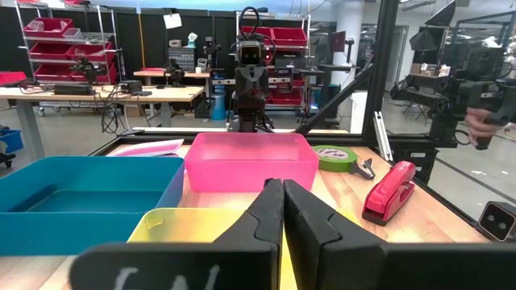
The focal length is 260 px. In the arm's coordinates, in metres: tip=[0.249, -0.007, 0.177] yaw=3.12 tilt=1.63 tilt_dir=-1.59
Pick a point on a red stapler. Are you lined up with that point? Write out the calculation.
Red stapler: at (391, 192)
Going straight down, the gripper lands: below the picture
Gap right in the picture ≈ 0.206 m
Gap up in the picture ≈ 0.285 m
Picture right, in the arm's axes = (cos(yaw), sin(yaw)) = (cos(3.12), sin(3.12)) = (-1.000, 0.022)
Picture up, in the arm's axes = (-sin(yaw), cos(yaw)) = (-0.022, -1.000)
Move = gap right × picture right + gap up × picture up = 0.206 × (-1.000, 0.022) + 0.285 × (-0.022, -1.000) = (-0.212, -0.280) m
Target = tip + move = (0.249, -0.007) + (-0.212, -0.280) = (0.037, -0.287) m
Distance to move = √((-0.212)² + (-0.280)²) = 0.351 m
Lined up (within 0.02 m)? 0.351 ≥ 0.02, so no
